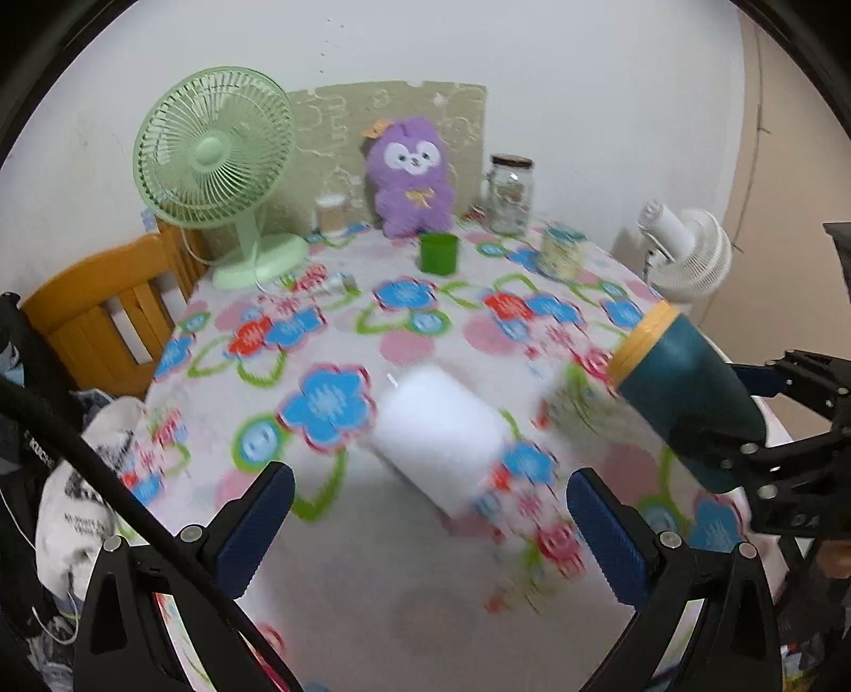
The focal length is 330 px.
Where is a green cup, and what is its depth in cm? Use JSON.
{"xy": [439, 248], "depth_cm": 38.6}
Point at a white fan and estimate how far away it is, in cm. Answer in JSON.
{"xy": [690, 265], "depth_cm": 58.2}
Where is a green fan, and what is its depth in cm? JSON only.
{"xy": [214, 145], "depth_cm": 23.8}
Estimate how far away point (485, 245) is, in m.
0.492
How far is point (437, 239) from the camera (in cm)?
41.3
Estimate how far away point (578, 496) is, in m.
0.098
